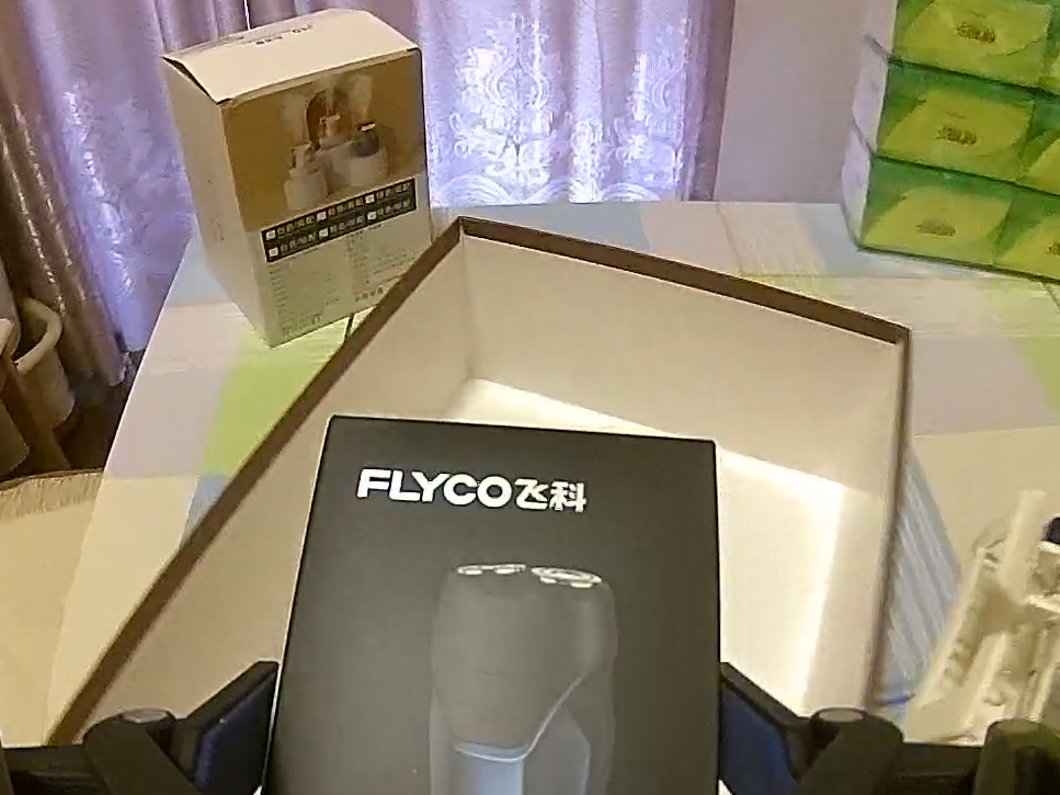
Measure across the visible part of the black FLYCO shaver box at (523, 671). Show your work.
True span ~ 7.4 cm
Edge pixels: (284, 659), (716, 682)
Span in pixels = sqrt((716 - 284)**2 + (682 - 659)**2) = 433 px
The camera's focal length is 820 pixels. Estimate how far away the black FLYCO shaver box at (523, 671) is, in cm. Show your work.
Depth = focal length * true span / span in pixels = 820 * 7.4 / 433 = 14.0 cm
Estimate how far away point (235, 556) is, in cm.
31.7
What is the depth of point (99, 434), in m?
1.561
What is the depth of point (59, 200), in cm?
135.9
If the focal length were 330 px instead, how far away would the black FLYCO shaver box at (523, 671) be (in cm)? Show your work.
Depth = focal length * true span / span in pixels = 330 * 7.4 / 433 = 5.6 cm
